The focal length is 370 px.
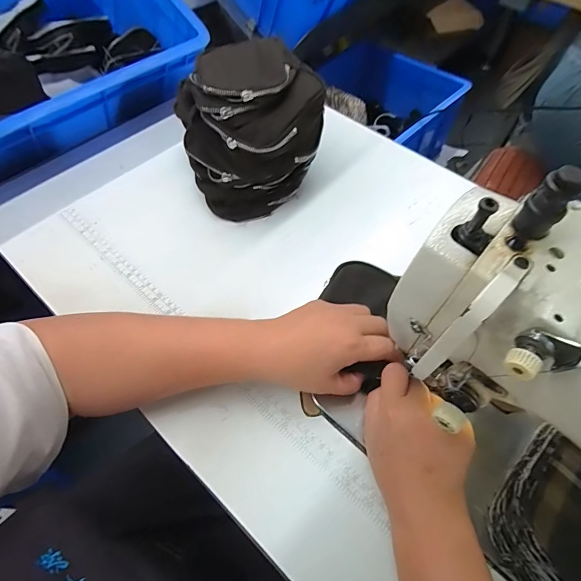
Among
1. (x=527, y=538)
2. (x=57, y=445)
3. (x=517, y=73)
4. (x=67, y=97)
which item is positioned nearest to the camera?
(x=527, y=538)

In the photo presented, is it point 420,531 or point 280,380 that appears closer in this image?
point 420,531

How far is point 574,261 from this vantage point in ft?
0.632

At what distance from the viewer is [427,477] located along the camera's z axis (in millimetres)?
282

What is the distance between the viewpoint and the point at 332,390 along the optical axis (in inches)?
13.60

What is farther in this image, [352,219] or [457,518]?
[352,219]

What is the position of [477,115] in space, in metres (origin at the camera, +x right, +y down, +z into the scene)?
(0.701, -0.657, 1.370)

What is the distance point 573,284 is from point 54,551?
362mm

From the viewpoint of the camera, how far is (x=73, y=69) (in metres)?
0.612

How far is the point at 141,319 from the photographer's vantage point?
34.3 centimetres

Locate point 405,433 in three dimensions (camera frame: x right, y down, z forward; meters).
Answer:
(0.090, 0.112, 0.288)

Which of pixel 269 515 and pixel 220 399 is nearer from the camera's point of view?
pixel 269 515

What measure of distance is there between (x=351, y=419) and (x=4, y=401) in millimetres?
287

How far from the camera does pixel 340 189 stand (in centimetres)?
52.9

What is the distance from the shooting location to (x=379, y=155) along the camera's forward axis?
22.14 inches

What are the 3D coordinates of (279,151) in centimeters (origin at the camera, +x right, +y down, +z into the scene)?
(-1.3, -16.5, 43.4)

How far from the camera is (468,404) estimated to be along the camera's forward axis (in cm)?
25.0

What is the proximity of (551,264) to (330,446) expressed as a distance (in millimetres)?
247

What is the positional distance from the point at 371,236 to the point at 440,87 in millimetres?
826

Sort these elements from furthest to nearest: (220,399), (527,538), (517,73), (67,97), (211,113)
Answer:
(517,73) > (67,97) > (211,113) > (220,399) > (527,538)

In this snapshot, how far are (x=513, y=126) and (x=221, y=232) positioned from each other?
1.363m

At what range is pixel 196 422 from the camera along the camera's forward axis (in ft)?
1.169

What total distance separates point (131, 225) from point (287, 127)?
236mm
